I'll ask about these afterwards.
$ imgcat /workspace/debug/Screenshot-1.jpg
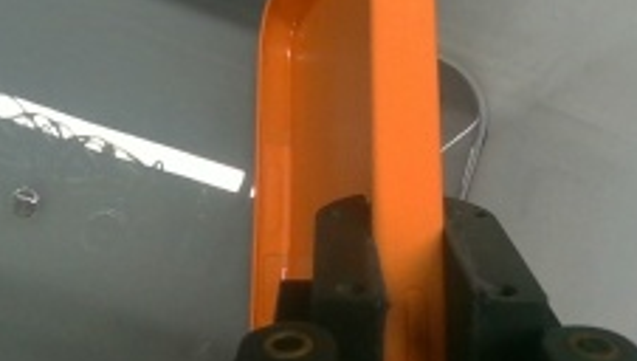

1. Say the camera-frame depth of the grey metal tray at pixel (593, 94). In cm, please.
about 19.1 cm
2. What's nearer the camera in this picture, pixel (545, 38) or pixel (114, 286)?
pixel (114, 286)
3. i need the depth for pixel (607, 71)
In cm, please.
about 19.3 cm
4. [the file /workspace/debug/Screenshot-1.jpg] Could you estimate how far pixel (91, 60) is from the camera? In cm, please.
about 17.5 cm
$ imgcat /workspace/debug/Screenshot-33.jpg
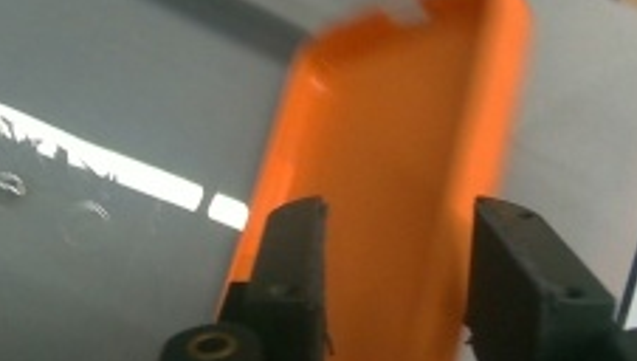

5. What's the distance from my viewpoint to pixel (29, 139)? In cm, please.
about 17.1 cm
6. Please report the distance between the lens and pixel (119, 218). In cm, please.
about 17.1 cm
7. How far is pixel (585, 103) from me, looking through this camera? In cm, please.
about 21.0 cm
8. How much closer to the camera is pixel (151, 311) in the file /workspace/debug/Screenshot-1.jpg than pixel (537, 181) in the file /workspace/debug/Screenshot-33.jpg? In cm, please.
3.5 cm
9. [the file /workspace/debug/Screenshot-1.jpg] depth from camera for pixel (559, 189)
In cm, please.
about 18.0 cm
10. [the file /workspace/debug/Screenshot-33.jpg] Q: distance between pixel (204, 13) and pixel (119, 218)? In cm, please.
about 6.7 cm
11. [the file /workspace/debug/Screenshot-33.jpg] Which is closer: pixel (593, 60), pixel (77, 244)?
pixel (77, 244)
